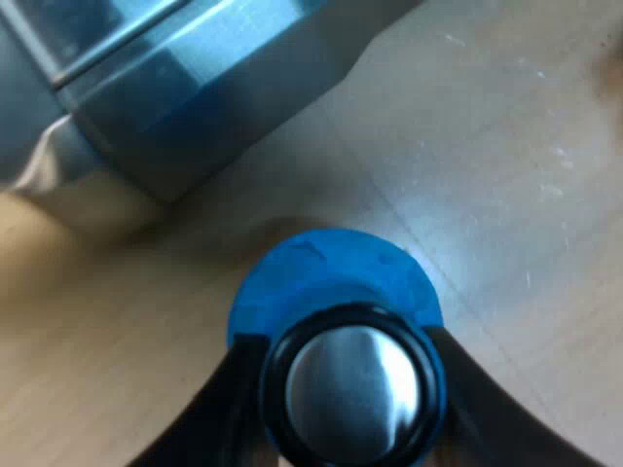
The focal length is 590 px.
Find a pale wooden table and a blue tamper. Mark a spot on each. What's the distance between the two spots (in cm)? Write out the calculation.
Pale wooden table: at (506, 146), depth ≈ 17.7 cm
Blue tamper: at (331, 277), depth ≈ 12.3 cm
Difference in the image plane ≈ 6.5 cm
Depth difference = 17.7 - 12.3 = 5.4 cm
Straight-line distance = √(difference in the image plane² + depth difference²) = √(6.5² + 5.4²) = 8.5 cm
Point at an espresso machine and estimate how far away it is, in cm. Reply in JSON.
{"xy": [195, 97], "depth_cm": 12.0}
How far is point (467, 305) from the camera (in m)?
0.175
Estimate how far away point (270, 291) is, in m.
0.128
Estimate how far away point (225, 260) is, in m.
0.169
